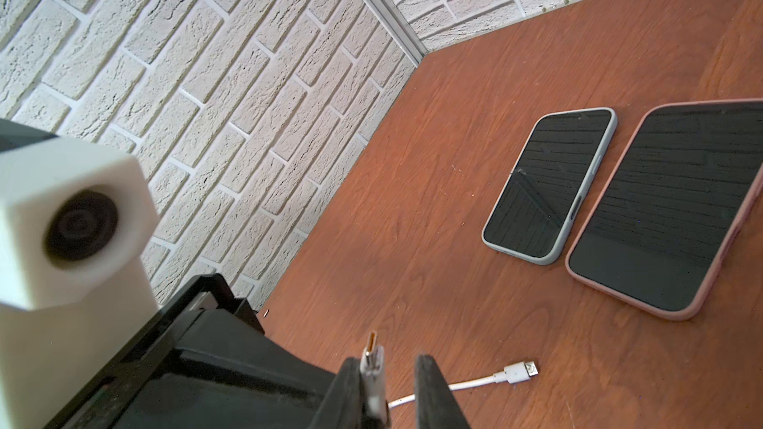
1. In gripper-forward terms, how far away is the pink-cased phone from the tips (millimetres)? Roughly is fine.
65 mm
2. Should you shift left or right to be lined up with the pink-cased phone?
right
